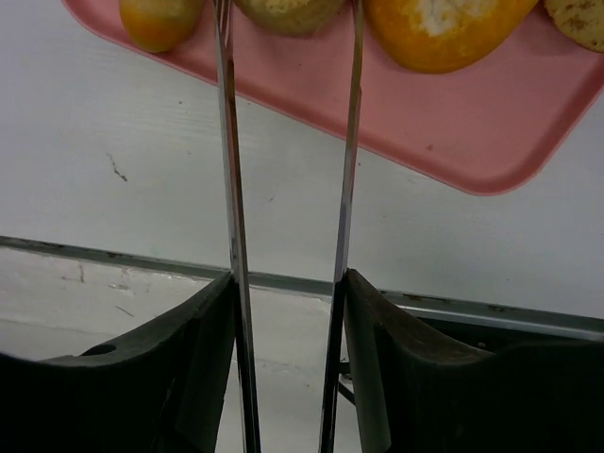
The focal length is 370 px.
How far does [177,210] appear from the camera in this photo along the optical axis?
27.5cm

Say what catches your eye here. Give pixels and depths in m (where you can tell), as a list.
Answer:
- pink tray (492,142): 0.232 m
- bread roll (283,11)

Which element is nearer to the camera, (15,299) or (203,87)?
(203,87)

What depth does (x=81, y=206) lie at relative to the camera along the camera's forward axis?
27.9 cm

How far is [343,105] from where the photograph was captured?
0.23 metres

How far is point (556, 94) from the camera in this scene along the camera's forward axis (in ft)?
0.71

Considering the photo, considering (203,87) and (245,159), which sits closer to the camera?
(203,87)

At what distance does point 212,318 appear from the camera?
10.4 cm

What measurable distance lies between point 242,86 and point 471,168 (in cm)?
15.5

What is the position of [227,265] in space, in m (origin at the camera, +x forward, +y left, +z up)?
(0.296, 0.060, -0.029)

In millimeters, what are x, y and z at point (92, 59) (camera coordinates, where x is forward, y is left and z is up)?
(227, 130, 104)

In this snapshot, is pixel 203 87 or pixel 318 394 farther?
pixel 318 394

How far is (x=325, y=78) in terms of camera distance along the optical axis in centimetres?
22.1

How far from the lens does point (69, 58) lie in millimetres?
228

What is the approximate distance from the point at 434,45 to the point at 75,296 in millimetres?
332

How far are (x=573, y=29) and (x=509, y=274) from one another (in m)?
0.17

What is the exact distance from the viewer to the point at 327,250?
11.11 inches

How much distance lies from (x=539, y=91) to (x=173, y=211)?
9.91 inches
